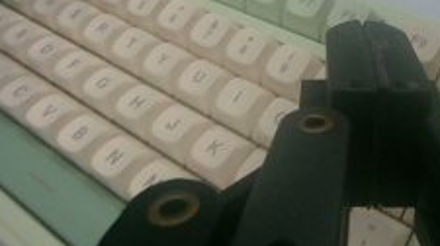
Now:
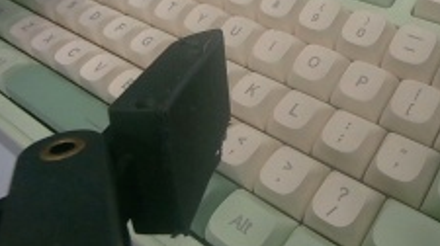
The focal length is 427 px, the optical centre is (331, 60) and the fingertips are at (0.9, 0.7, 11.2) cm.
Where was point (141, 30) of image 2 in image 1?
[97, 68]
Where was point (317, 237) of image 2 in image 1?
out of view
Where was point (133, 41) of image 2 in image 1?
[88, 83]
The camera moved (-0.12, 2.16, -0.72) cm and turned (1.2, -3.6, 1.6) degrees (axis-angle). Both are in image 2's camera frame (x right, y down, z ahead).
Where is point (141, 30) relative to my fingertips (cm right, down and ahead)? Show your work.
Match in image 1: (97, 68)
Lens distortion: small
Corrected for the turn = (97, 68) rotated by (-1.2, 3.6, -1.6) degrees = (131, 83)
Shift in y = 83 - 30 = 53 px
Pixels from centre = 83 - 60 = 23 px
Depth = (focal length * move down - pixels from centre * move ahead) / shift = (427 * 2.16 - 23 * (-0.72)) / 53 = (922.32 - (-16.56)) / 53 = 938.88 / 53 = 17.7 cm
Right of the camera = (x - centre x) * depth / focal length = (141 - 331) * 17.7 / 427 = -7.9 cm
Down from the camera = (y - centre y) * depth / focal length = (30 - 60) * 17.7 / 427 = -1.2 cm
From the fingertips = (right, down, depth) - fingertips = (-7.9, -1.2, 17.7) - (0.9, 0.7, 11.2) = (-8.8, -1.9, 6.5) cm
If I closed now, would that point be between the fingertips? no
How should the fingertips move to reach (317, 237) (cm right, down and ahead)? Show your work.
Match in image 1: out of view, so can't triangulate
Depth: about 11.2 cm
Right of the camera = (x - centre x) * depth / focal length = (317 - 331) * 11.2 / 427 = -0.4 cm
Down from the camera = (y - centre y) * depth / focal length = (237 - 60) * 11.2 / 427 = 4.6 cm
From the fingertips = (right, down, depth) - fingertips = (-0.4, 4.6, 11.2) - (0.9, 0.7, 11.2) = (-1.3, 3.9, 0.0) cm
If I closed now, would that point be between the fingertips? no
